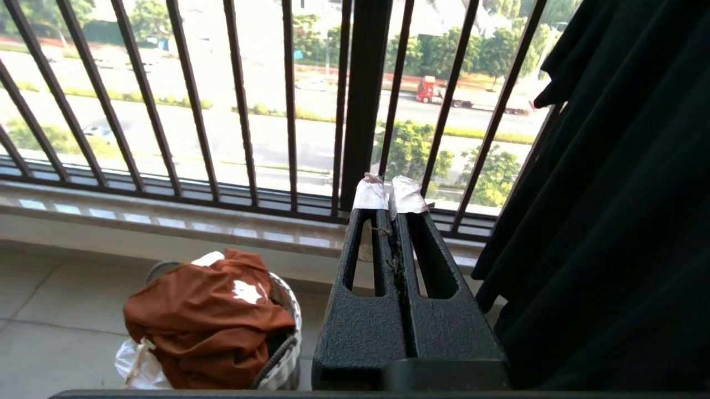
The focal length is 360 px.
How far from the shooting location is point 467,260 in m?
1.089

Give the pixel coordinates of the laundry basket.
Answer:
[285,332]
